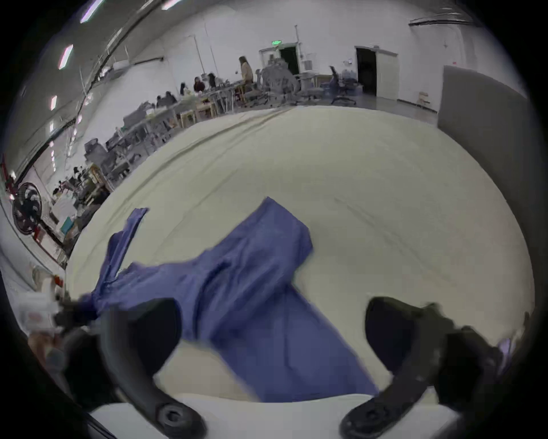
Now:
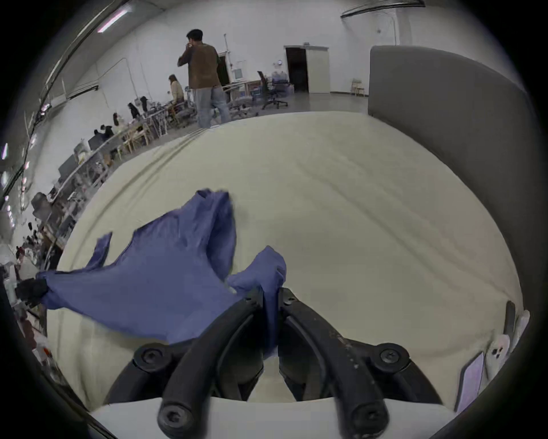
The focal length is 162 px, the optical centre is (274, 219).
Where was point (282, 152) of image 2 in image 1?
[384, 139]
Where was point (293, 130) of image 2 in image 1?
[385, 125]
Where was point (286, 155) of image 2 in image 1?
[388, 142]
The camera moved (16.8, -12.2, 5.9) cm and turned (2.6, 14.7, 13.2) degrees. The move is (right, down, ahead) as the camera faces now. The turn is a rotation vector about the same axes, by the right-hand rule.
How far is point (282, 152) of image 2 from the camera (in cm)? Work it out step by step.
Same point in image 1: (384, 139)
Lens distortion: too large to triangulate
Depth by eye: about 47.0 cm
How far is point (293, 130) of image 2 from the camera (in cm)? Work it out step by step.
Same point in image 1: (385, 125)
Lens distortion: too large to triangulate
Depth by eye: about 60.4 cm
